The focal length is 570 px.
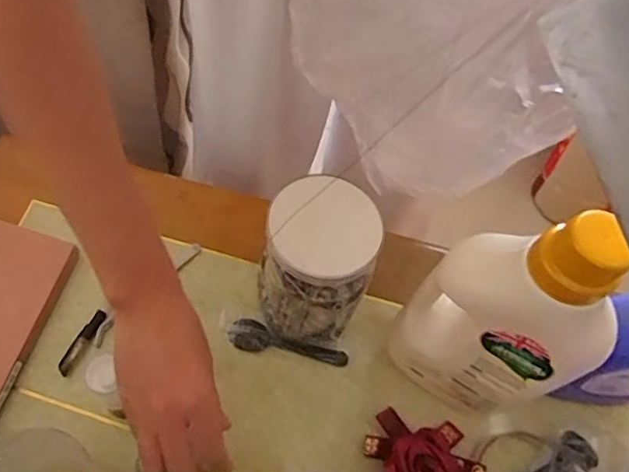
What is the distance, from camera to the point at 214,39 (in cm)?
52.3

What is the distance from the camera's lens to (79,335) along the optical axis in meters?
0.49

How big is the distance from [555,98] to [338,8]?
0.402 feet

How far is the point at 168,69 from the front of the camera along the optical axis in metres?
0.68

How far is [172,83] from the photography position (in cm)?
71.4

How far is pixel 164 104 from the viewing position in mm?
731

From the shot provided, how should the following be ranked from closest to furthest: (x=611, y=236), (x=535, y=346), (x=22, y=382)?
(x=611, y=236)
(x=535, y=346)
(x=22, y=382)

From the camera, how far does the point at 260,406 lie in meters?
0.49

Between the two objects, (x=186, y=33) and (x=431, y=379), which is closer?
(x=431, y=379)

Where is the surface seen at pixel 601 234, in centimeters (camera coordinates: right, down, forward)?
(13.9, -0.2, 31.5)

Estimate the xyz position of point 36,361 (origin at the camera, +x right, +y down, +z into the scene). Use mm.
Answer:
(-247, 111, 478)

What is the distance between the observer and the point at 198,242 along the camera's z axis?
0.55 meters

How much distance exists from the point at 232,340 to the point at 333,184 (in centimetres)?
17.8

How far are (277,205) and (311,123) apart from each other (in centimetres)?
25.0

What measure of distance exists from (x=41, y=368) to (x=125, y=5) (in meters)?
0.37

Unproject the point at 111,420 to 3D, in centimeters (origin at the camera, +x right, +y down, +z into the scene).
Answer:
(-17.4, 15.6, 47.4)

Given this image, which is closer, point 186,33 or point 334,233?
point 334,233

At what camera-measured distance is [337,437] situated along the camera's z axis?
491mm

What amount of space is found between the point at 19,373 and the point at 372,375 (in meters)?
0.31

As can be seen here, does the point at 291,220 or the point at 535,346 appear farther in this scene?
the point at 291,220

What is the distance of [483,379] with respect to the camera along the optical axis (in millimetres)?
445

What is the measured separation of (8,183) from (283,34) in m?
0.33

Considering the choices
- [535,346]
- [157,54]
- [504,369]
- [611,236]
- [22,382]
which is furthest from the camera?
[157,54]
